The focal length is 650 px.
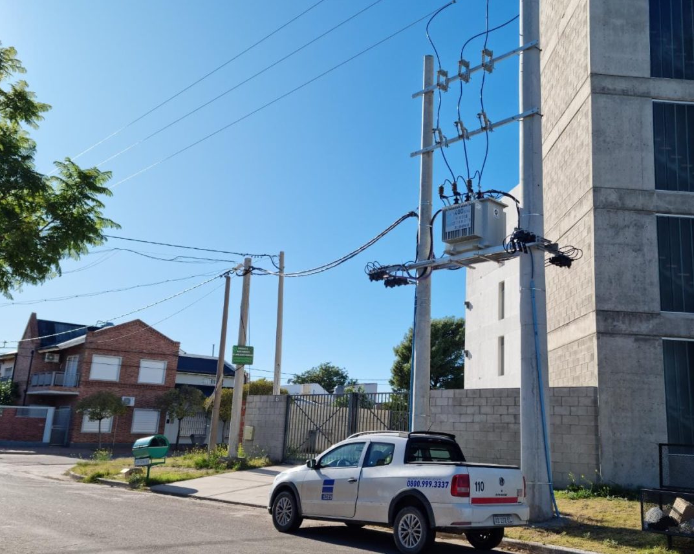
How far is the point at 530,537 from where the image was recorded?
9537mm

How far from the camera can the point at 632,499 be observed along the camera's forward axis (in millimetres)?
12776

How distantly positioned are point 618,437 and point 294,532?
7637 mm

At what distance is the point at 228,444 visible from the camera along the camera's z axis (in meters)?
20.6

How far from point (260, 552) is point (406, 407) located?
352 inches

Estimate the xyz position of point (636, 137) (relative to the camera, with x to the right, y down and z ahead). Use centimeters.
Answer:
(704, -339, 1584)

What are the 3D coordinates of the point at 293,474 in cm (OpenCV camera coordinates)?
(-86, 321, 1058)

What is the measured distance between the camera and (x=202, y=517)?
37.5 feet

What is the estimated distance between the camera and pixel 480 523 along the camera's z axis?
27.0 ft

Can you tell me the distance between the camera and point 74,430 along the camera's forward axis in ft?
138

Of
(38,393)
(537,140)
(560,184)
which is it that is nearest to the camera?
(537,140)

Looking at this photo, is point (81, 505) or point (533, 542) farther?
point (81, 505)

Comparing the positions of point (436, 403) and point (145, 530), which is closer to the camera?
point (145, 530)

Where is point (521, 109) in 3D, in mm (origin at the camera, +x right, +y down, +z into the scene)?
(3159, -3030, 11785)

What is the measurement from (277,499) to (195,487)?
6412 millimetres

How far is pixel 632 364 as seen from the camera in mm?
14448

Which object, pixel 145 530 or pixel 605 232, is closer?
pixel 145 530

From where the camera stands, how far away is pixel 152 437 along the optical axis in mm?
17416

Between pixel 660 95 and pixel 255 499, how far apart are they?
13.5 meters

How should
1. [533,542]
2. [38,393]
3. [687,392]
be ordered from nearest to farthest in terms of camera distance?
[533,542] < [687,392] < [38,393]

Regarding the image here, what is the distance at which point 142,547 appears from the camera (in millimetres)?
8263

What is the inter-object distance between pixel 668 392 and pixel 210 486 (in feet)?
36.3

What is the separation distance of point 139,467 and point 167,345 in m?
29.7
